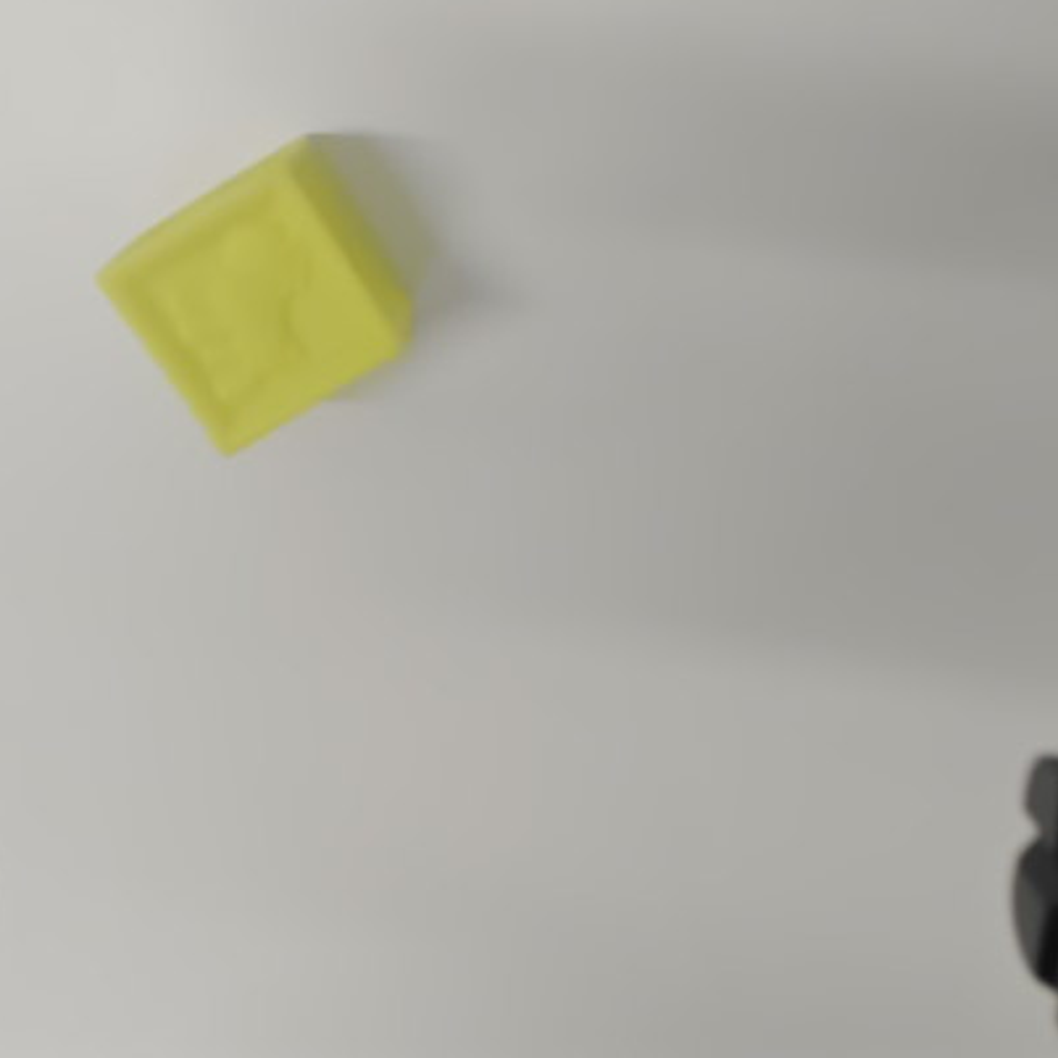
Side to side, the width of the small yellow cube at x=264, y=296 is about 0.064 metres.
The distance between the lens and the small yellow cube at x=264, y=296 is 0.320 metres.
